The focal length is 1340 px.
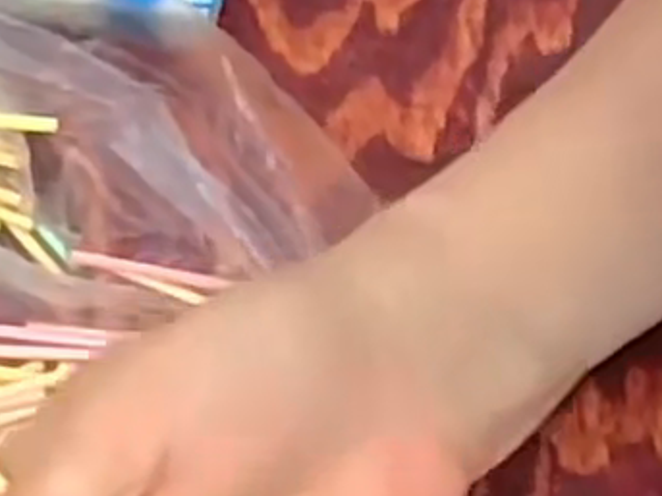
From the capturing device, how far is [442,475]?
0.27 meters

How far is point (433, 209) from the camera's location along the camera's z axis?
0.28 meters

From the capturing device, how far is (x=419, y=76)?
17.33 inches

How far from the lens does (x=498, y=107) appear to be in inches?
17.19

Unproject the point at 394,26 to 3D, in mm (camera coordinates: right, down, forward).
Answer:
(21, -72, 446)

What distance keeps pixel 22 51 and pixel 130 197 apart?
5.3cm

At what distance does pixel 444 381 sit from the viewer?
0.880ft

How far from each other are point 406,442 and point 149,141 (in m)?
0.17

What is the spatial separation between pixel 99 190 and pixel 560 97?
0.507ft

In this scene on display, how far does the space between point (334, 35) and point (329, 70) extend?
0.01m

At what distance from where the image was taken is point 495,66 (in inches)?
17.38

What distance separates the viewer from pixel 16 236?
1.343 feet

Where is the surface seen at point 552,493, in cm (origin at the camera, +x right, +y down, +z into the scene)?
(6.4, 7.1, 38.4)

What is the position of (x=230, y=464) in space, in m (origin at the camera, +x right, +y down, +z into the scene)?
(-0.019, 0.040, 0.246)

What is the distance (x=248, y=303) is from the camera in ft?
0.83

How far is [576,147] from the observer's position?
0.29 metres
